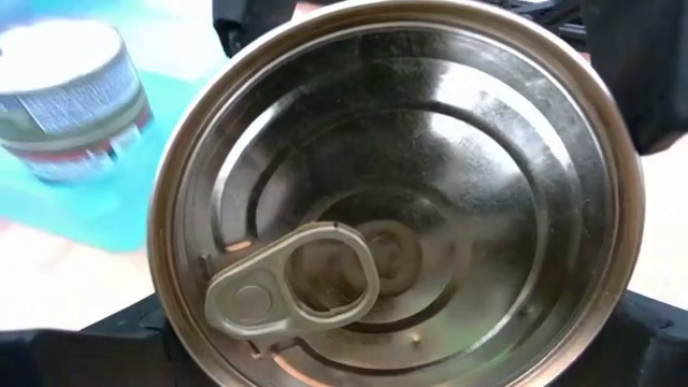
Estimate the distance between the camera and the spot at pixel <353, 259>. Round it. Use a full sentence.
The camera's distance to the spot at pixel <353, 259> comes out to 0.08 meters.
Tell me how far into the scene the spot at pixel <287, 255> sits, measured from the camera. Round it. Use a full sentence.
In this image, the depth of the spot at pixel <287, 255> is roughly 0.07 meters.
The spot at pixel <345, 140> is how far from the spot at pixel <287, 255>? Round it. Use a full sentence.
A straight line from the spot at pixel <287, 255> to the spot at pixel <345, 140> would be 0.03 meters long.
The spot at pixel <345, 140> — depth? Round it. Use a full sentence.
The distance between the lens and the spot at pixel <345, 140> is 0.08 meters.
